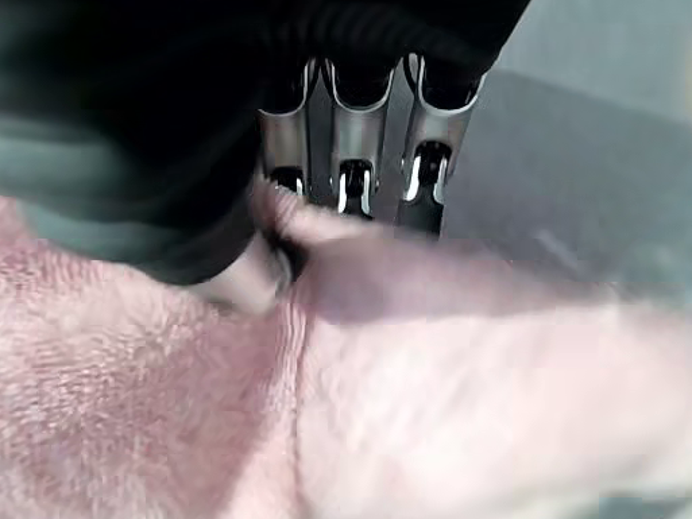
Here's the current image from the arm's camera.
point (553, 515) distance from lens: 173 mm
point (354, 108) depth (from camera): 132 mm
viewer distance to point (372, 58): 99 mm
camera-to-point (567, 506) distance: 191 mm
